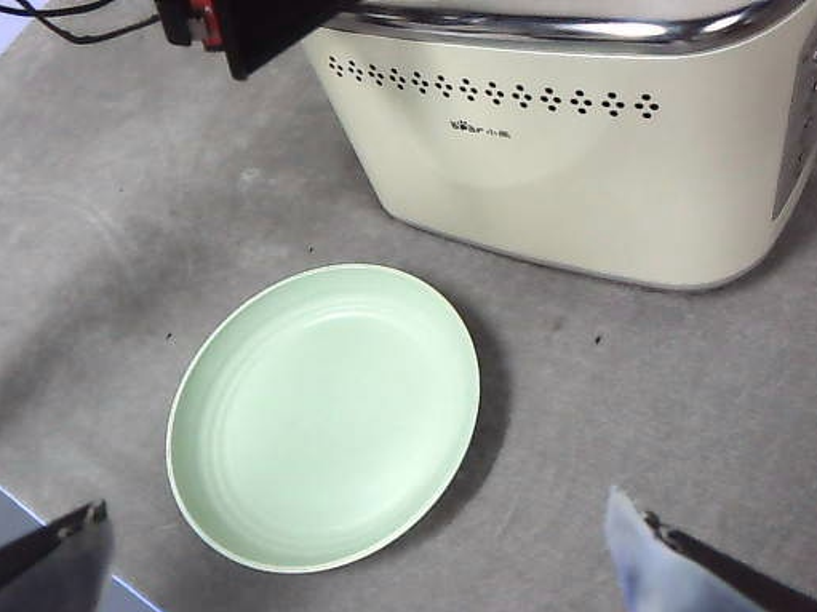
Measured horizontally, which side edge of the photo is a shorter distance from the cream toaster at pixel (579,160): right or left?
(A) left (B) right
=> B
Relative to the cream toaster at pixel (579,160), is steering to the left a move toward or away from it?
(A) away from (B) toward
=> A
